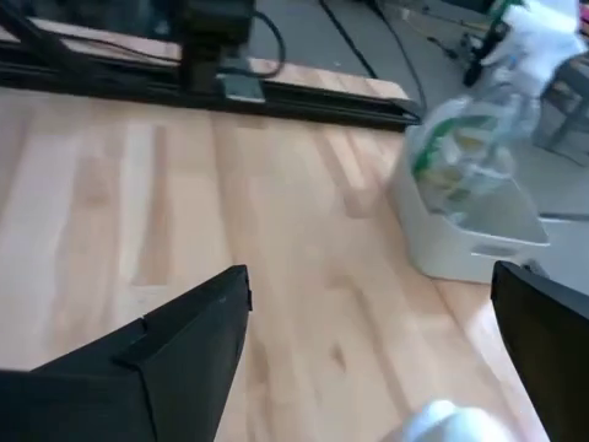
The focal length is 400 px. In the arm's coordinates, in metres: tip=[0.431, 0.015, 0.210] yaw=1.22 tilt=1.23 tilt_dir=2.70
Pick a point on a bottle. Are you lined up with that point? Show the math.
Bottle: at (461, 158)
Going straight down, the gripper lands: below the image
Gap right in the image ~ 0.147 m
Gap up in the image ~ 0.292 m
Image right, in the arm's axes = (cos(yaw), sin(yaw)) = (cos(1.22), sin(1.22)) = (0.344, 0.939)
Image up, in the arm's axes = (-sin(yaw), cos(yaw)) = (-0.939, 0.344)
Move = gap right * image right + gap up * image up = 0.147 * (0.344, 0.939) + 0.292 * (-0.939, 0.344) = (-0.224, 0.238) m
Goal = tip + move = (0.431, 0.015) + (-0.224, 0.238) = (0.207, 0.253) m
Length of the move = sqrt((-0.224)**2 + 0.238**2) = 0.327 m
Lined up (within 0.02 m)? 0.327 >= 0.02, so no
